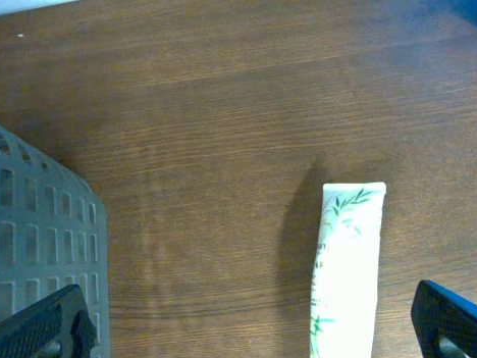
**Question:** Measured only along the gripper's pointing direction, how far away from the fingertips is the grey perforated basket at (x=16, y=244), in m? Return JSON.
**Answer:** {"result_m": 0.102}

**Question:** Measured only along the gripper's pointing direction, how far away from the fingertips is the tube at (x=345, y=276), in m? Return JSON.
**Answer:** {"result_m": 0.159}

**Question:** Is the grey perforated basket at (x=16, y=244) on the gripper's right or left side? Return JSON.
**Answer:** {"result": "left"}

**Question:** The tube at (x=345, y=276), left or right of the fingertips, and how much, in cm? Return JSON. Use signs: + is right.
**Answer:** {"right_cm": 8.4}

